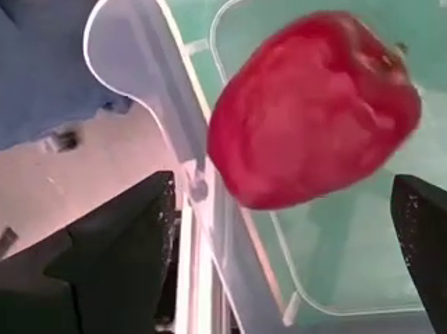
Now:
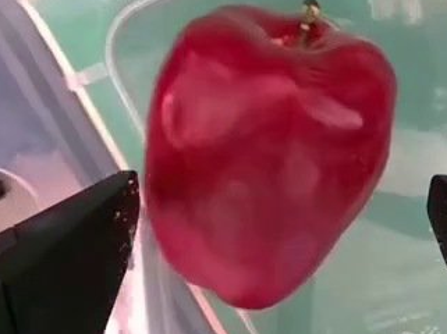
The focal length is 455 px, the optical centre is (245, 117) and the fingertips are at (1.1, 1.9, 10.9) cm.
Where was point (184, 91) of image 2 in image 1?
[267, 75]
